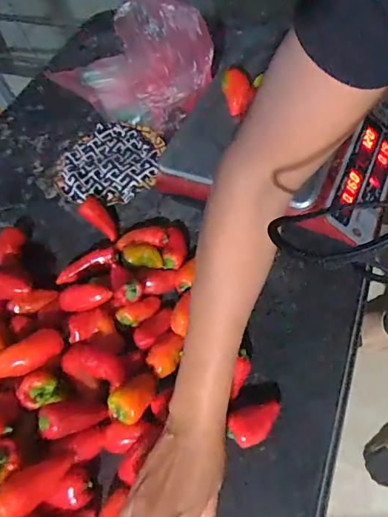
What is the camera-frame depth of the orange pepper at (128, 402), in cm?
49.3
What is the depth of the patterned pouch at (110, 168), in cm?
75.4
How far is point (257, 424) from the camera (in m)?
0.481
